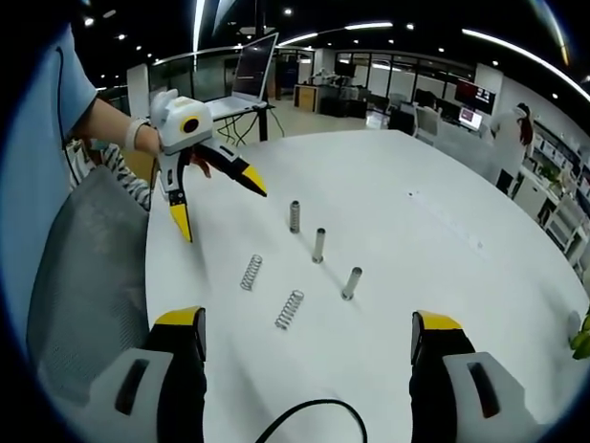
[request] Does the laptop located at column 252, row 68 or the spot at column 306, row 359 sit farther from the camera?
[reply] the laptop located at column 252, row 68
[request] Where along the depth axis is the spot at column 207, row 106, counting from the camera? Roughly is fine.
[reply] 214mm
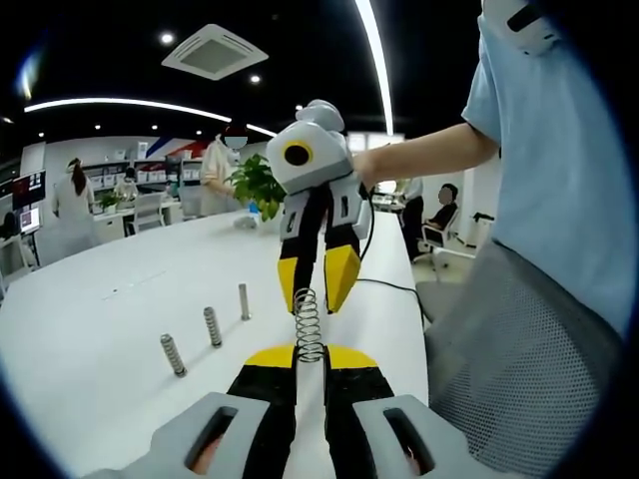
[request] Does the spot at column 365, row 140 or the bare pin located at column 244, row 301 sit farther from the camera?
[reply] the spot at column 365, row 140
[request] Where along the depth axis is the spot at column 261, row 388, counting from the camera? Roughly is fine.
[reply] 66mm
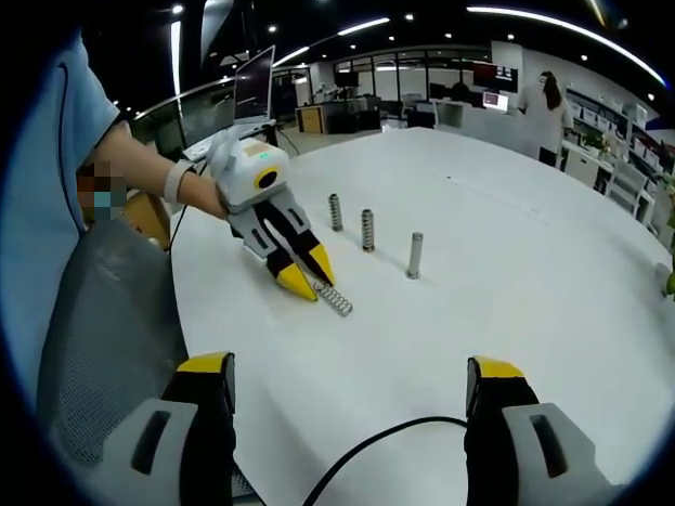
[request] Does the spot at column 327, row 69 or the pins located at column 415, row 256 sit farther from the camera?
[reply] the spot at column 327, row 69
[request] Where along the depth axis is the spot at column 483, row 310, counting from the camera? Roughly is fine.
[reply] 207mm
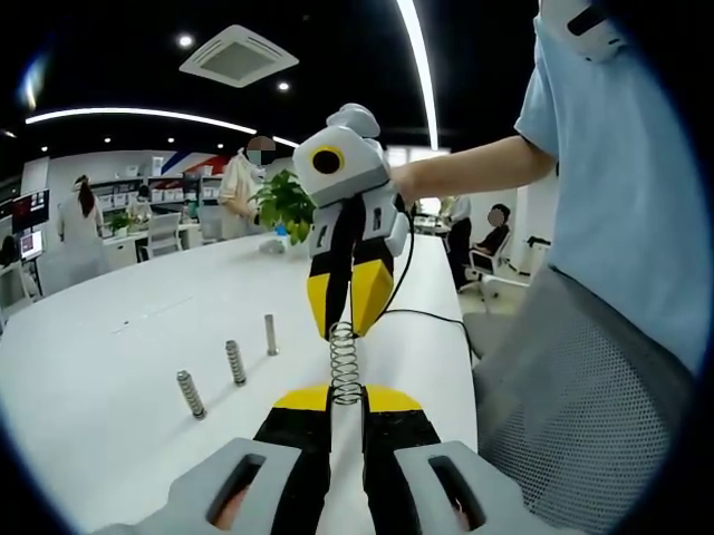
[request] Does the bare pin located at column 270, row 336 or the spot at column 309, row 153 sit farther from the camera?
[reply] the bare pin located at column 270, row 336
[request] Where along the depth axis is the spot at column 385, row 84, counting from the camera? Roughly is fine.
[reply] 2703mm
